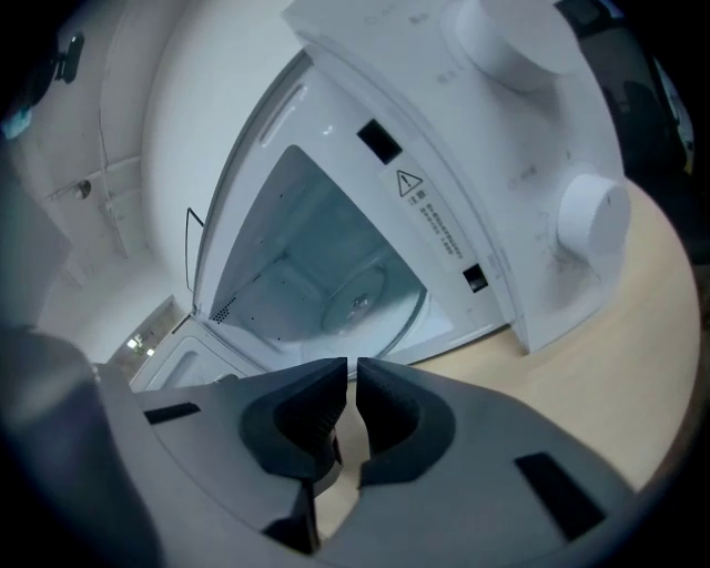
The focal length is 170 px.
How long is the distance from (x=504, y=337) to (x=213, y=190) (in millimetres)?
270

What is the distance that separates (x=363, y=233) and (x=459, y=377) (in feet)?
1.007

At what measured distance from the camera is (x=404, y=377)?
7.6cm

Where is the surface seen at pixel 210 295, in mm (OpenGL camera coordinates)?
(-182, -20, -170)

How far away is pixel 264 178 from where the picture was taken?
0.086 meters

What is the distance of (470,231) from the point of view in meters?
0.081

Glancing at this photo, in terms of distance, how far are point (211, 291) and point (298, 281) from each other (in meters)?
0.254

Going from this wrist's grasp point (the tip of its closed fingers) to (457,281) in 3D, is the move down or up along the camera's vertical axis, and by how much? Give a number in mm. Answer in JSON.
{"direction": "up", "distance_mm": 52}

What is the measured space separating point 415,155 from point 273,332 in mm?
348

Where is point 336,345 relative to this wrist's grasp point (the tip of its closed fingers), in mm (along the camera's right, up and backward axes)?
(-24, -53, -152)

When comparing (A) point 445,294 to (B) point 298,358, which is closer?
(A) point 445,294

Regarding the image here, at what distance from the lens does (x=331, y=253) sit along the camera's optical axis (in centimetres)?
39.4

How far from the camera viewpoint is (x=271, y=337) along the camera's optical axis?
29.7cm

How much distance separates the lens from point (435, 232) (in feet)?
0.289

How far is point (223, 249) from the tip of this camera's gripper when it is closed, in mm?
137

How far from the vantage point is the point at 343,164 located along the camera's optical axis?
0.253ft

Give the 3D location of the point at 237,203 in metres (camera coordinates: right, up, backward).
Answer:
(-0.083, 0.054, -0.098)

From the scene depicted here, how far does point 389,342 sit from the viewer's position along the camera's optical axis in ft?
0.581

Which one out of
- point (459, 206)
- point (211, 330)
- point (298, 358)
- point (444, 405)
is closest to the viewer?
point (444, 405)

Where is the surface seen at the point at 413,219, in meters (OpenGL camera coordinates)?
(0.032, 0.034, -0.087)

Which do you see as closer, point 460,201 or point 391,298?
point 460,201

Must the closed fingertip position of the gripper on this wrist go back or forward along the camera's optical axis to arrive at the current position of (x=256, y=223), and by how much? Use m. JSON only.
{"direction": "forward", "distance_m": 0.023}

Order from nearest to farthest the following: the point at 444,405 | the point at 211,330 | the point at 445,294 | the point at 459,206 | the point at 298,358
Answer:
the point at 444,405, the point at 459,206, the point at 445,294, the point at 211,330, the point at 298,358

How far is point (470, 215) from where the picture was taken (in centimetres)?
7.4

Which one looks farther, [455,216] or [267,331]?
[267,331]

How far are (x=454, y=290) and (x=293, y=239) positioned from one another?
35.0 centimetres

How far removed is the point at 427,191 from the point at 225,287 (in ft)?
0.800
